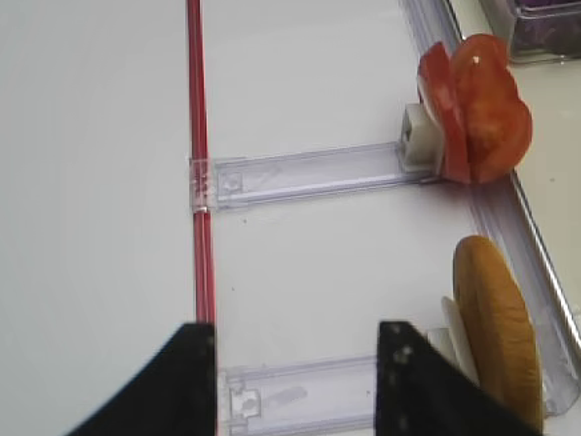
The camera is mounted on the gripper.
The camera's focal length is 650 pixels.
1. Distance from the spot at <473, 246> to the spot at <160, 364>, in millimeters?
209
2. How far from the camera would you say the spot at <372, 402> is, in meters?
0.332
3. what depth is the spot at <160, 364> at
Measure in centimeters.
9.8
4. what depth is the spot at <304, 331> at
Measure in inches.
14.0
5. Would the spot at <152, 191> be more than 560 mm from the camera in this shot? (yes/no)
no
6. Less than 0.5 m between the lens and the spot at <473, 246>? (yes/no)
yes
